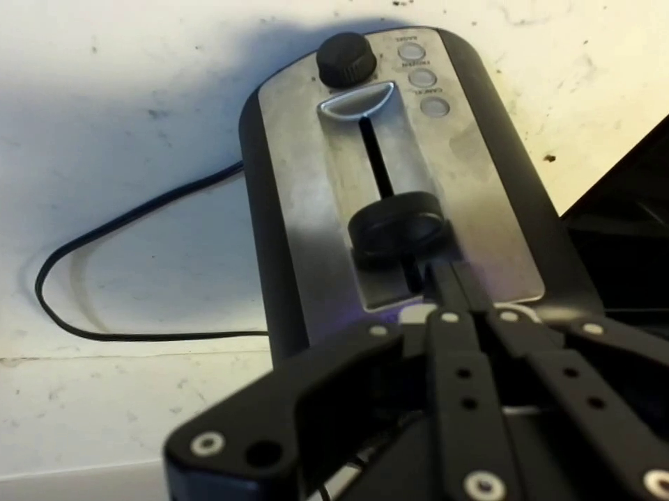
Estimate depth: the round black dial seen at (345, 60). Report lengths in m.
0.231 metres
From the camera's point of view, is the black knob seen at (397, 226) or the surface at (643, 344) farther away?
the black knob seen at (397, 226)
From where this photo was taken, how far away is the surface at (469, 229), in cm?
19.3 centimetres
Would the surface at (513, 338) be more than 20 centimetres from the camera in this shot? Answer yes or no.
no
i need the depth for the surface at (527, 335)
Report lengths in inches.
4.6 inches
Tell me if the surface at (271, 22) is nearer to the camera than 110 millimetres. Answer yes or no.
no
